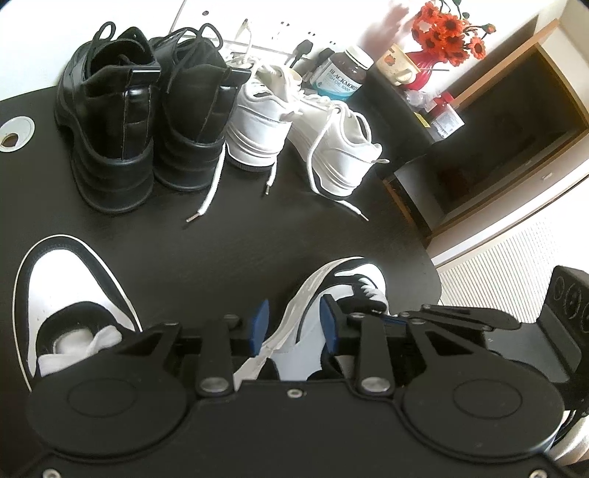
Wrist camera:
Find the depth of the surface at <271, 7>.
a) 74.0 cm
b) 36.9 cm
b
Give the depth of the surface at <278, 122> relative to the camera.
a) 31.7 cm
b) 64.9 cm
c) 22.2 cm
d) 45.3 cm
a
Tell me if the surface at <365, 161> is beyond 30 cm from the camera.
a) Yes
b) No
a
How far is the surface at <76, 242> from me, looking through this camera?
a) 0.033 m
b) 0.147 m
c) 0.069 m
b
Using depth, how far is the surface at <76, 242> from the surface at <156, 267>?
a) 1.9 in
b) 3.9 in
b
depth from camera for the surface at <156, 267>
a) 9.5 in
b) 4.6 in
a
